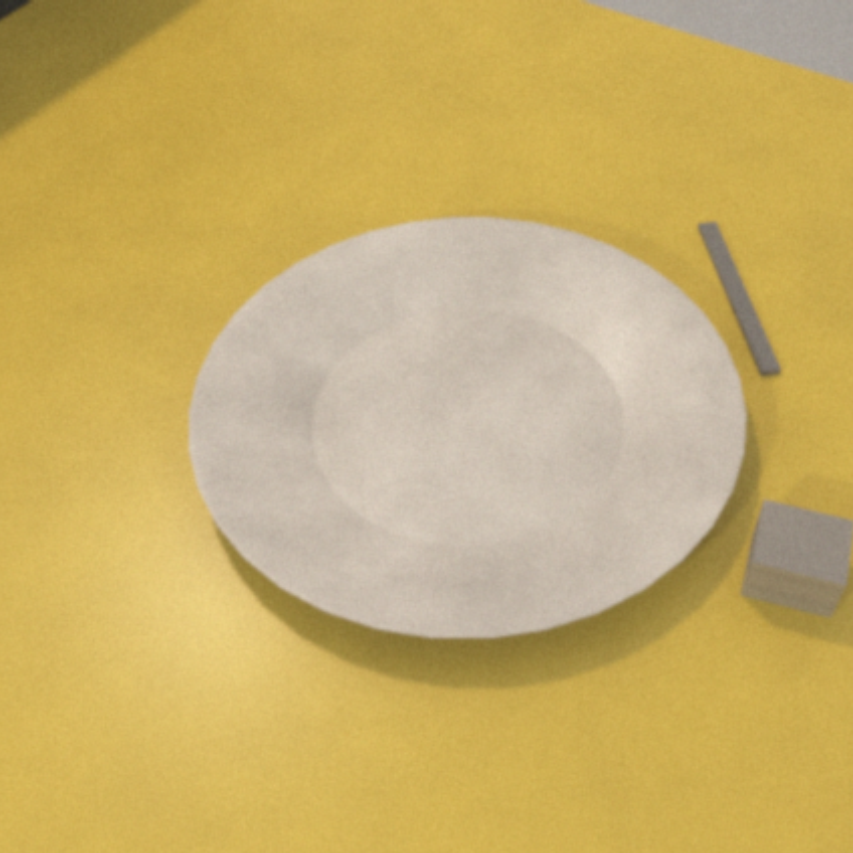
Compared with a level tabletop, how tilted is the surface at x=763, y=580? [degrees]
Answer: 90 deg
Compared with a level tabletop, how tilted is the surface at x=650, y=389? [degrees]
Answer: 17 deg
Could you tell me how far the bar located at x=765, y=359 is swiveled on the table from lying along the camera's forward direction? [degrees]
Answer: 4 deg
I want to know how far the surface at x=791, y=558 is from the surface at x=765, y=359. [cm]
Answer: 14.2 cm
